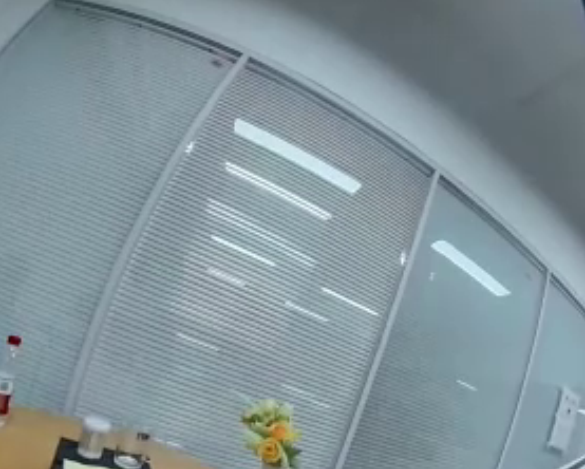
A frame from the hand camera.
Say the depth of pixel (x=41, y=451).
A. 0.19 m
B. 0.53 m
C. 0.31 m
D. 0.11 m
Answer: B
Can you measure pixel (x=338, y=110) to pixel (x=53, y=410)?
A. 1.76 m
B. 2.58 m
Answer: A
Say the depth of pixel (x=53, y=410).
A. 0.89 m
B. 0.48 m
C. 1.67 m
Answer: A
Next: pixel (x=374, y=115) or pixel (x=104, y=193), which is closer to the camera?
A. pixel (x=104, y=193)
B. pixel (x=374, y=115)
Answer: A
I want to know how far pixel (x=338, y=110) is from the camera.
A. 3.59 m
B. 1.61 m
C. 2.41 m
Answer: B
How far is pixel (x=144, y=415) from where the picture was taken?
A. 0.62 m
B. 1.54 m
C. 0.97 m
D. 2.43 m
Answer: C
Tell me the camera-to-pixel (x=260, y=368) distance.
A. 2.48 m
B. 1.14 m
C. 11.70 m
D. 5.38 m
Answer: B
